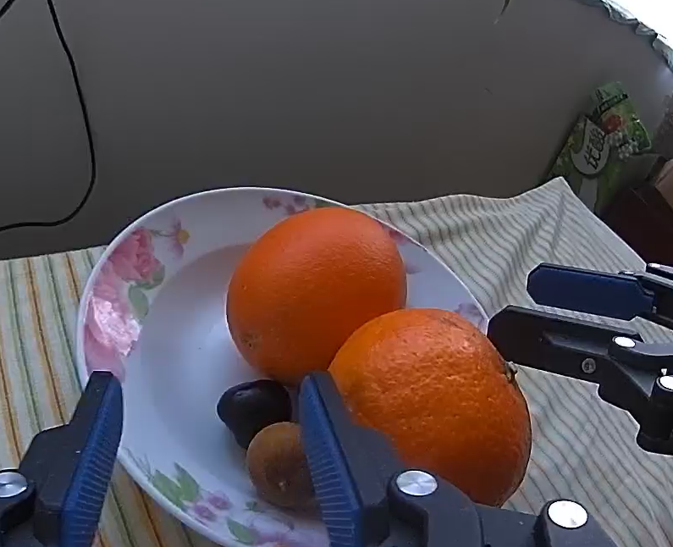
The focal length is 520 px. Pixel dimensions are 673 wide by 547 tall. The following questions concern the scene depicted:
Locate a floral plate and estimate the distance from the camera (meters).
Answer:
(138,358), 0.176 meters

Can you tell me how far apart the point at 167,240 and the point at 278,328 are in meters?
0.074

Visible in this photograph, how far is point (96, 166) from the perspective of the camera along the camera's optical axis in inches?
16.28

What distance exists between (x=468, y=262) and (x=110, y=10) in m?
0.309

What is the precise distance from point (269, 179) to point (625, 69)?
2.343 feet

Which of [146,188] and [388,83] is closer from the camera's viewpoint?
[146,188]

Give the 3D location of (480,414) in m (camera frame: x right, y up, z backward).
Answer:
(0.039, -0.036, -0.129)

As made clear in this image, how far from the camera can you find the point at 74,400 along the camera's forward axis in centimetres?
17.3

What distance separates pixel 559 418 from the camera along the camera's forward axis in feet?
0.849

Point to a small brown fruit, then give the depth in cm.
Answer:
[279, 464], 15.4 cm

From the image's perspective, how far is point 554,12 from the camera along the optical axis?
59.1cm

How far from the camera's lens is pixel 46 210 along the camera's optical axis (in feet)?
1.347

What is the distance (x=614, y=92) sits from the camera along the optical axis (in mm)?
757

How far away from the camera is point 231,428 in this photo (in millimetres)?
174

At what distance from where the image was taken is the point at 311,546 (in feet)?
0.467

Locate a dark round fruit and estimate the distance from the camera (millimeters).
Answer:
(252, 409), 174 millimeters

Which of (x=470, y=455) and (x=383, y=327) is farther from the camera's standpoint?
(x=383, y=327)

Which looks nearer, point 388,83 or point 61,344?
point 61,344

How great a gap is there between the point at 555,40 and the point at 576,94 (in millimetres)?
153

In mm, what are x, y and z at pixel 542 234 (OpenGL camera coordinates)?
(162, 28, -383)
